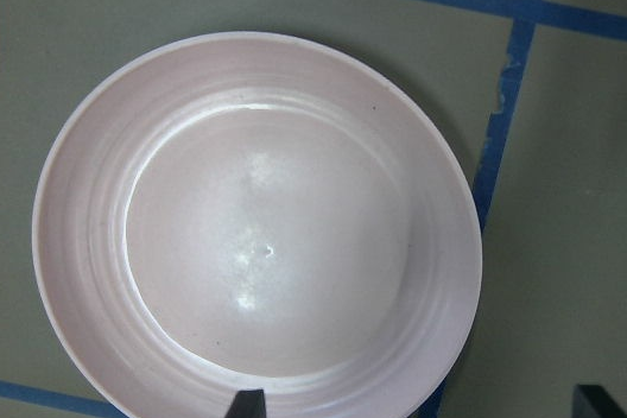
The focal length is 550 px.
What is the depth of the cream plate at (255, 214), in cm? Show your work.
Physical size ≈ 20.2 cm
Edge pixels: (33, 213), (480, 277)
Apparent size = √((480 − 33)² + (277 − 213)²) = 452 px
Depth = focal length × physical size / apparent size = 550 × 20.2 / 452 = 24.6 cm
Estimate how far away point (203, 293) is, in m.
0.275
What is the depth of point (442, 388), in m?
0.286
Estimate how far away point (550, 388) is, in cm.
28.3
